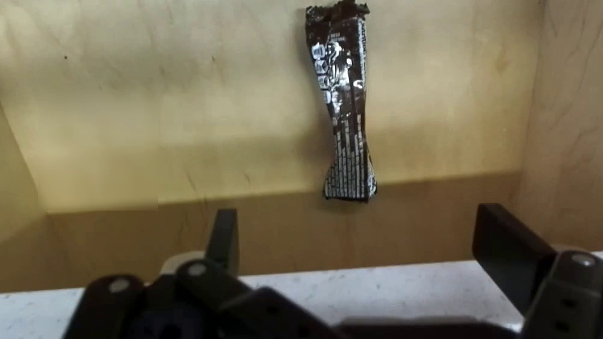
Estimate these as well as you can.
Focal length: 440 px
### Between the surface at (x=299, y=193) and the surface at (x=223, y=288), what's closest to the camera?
the surface at (x=223, y=288)

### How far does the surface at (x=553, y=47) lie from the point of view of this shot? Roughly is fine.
~26 centimeters

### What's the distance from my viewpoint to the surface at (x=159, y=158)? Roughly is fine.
~30 centimeters

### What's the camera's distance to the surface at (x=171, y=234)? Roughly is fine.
~33 centimeters

